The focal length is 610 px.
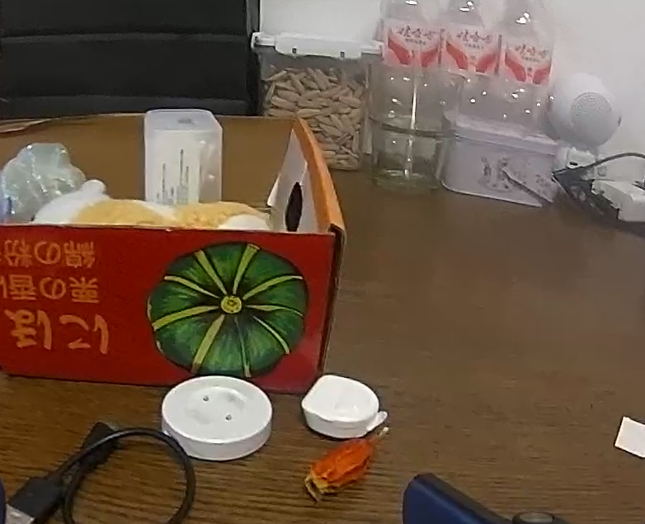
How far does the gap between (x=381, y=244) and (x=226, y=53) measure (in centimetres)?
24.9

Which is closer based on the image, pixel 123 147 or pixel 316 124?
pixel 123 147

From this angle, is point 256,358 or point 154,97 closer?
point 256,358

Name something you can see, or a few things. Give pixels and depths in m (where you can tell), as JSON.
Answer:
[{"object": "white disc", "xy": [218, 418], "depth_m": 0.213}, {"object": "black cable", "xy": [124, 493]}]

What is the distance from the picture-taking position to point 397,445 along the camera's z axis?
0.746ft

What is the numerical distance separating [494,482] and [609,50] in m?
0.604

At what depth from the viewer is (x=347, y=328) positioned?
0.306m

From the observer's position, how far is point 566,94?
603 millimetres

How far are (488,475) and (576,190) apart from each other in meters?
0.447

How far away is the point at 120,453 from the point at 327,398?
0.079m

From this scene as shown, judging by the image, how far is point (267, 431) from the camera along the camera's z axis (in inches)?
8.45

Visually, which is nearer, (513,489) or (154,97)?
(513,489)

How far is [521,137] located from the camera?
1.810ft

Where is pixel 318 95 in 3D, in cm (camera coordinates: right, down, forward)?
(0.0, -15.5, 56.0)

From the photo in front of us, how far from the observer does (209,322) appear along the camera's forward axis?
0.744 ft

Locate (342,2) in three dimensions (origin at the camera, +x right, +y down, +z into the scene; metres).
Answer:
(0.031, -0.283, 0.629)

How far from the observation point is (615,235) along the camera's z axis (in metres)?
0.516

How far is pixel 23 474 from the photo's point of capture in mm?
183
